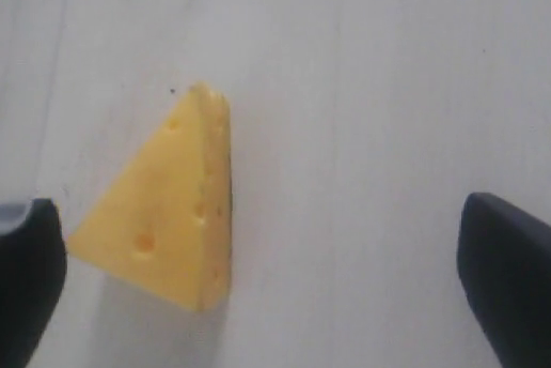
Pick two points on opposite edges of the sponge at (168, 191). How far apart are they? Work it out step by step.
Physical span: about 4.6 cm
Edges: (130, 161), (231, 242)
Span in the image = sqrt((231 - 130)^2 + (242 - 161)^2) = 129 px
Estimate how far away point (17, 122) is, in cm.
22.4
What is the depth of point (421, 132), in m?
0.185
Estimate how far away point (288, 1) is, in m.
0.206
